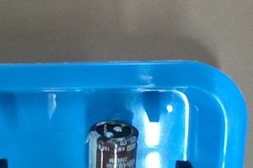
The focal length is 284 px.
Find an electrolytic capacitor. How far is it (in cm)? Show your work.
Pixel: (111, 164)
Opposite edges: (88, 165), (135, 165)
Size in pixels = 135 - 88 = 47 px
Real size ≈ 2.8 cm
Depth = focal length * real size / size in pixels = 284 * 2.8 / 47 = 16.9 cm
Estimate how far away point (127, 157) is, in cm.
16.2
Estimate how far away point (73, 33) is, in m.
0.176
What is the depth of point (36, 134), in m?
0.188
